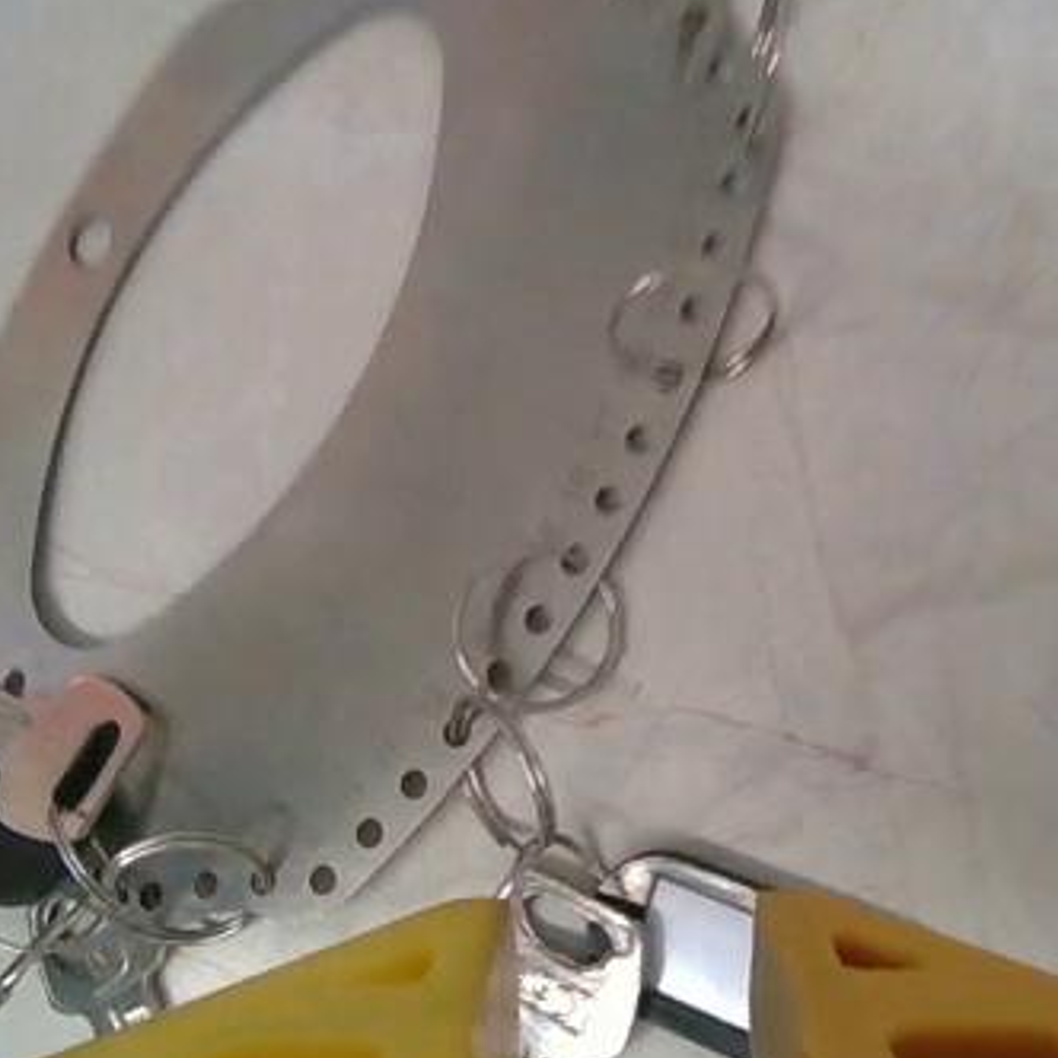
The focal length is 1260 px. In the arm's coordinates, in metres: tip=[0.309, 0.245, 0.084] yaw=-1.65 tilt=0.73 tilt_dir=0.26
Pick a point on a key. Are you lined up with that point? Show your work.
Key: pixel (578, 1008)
Spot straight below the gripper: (788, 884)
Offset right in the picture ≈ -0.029 m
Offset up in the picture ≈ -0.016 m
Picture right, in the arm's axes = (cos(yaw), sin(yaw)) = (cos(-1.65), sin(-1.65)) = (-0.079, -0.997)
Picture up, in the arm's axes = (-sin(yaw), cos(yaw)) = (0.997, -0.079)
Move = offset right * picture right + offset up * picture up = -0.029 * (-0.079, -0.997) + (-0.016) * (0.997, -0.079) = (-0.014, 0.030) m
Goal = tip + move = (0.309, 0.245) + (-0.014, 0.030) = (0.295, 0.275) m
Distance to move = sqrt((-0.014)^2 + 0.030^2) = 0.033 m
Lined up (within 0.02 m)? 0.033 >= 0.02, so no
